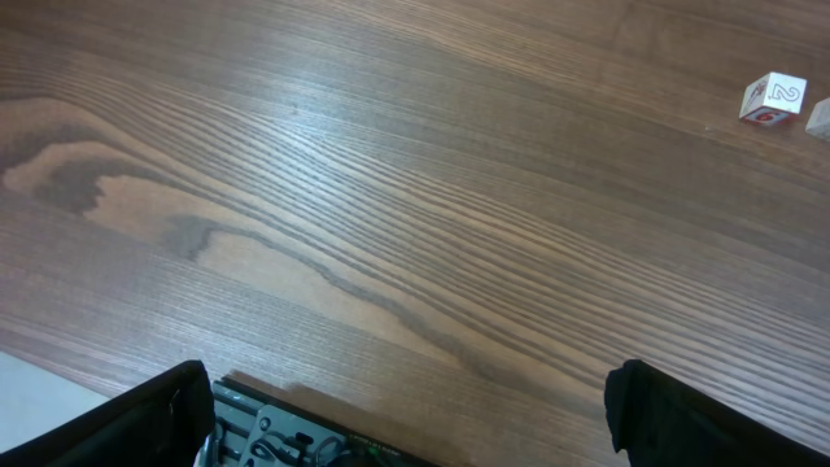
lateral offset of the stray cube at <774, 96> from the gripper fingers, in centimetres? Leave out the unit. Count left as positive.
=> -29.6
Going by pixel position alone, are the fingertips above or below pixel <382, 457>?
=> above
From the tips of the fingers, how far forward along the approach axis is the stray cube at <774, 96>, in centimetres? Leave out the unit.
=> 28.8
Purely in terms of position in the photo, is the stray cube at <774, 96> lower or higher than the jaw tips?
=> higher
